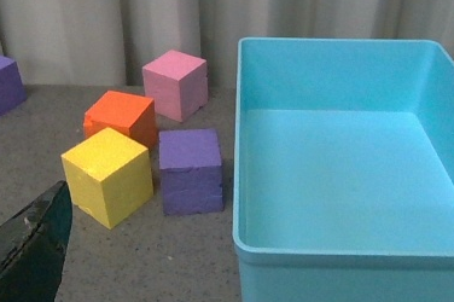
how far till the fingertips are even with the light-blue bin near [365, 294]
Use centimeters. 13.9 centimeters
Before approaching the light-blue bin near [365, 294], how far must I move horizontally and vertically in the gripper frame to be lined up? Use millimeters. 92 millimeters to the right, 220 millimeters down
